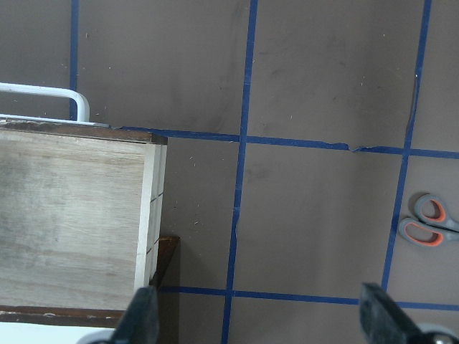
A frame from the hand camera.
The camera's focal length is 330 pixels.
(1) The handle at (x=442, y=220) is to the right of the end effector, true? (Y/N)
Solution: Y
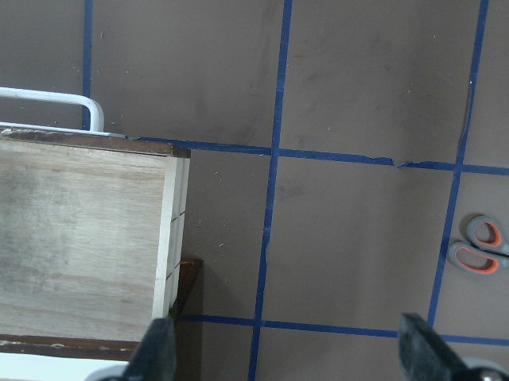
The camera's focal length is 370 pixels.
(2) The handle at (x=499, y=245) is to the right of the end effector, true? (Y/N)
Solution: Y
